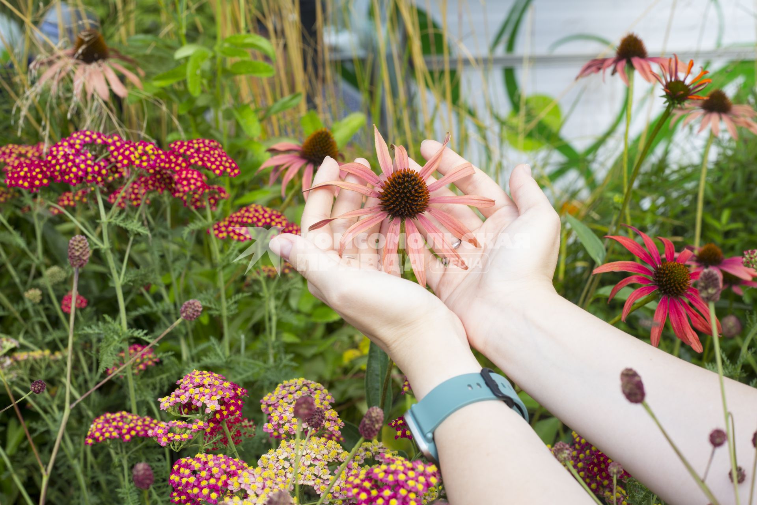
The yarrow flower cluster at x=286, y=407 has a width of 4.9 cm.
The yarrow flower cluster at x=286, y=407 and the smartwatch at x=456, y=401 sit about 11.7 cm from each other.
